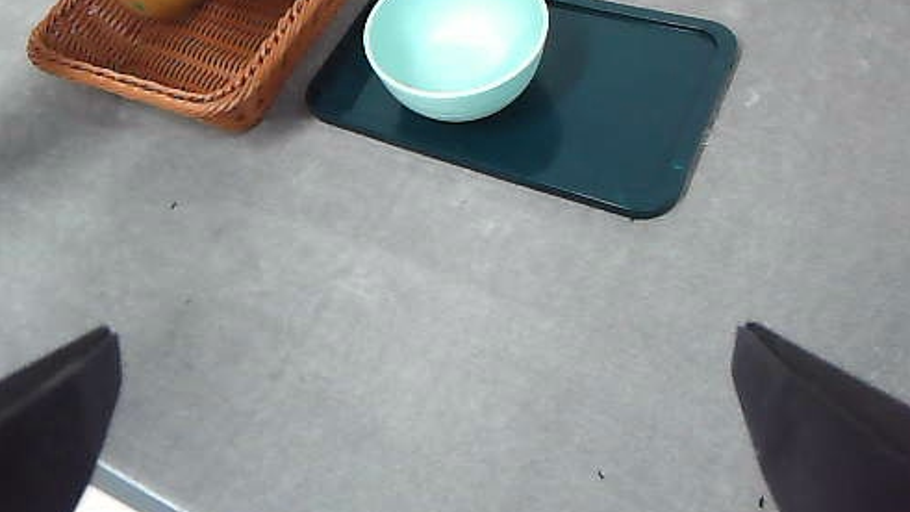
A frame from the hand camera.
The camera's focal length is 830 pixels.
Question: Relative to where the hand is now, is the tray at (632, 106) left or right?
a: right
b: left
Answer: a

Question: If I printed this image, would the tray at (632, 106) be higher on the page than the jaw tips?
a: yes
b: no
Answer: a

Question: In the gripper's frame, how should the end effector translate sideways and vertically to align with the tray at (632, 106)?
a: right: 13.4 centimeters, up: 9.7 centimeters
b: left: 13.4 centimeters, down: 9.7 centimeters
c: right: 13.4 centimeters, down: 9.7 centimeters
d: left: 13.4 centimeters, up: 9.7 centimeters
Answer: c

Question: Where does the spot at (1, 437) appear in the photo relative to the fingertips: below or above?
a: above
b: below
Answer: b

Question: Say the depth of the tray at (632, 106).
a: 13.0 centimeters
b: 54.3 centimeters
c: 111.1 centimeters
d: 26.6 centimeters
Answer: b

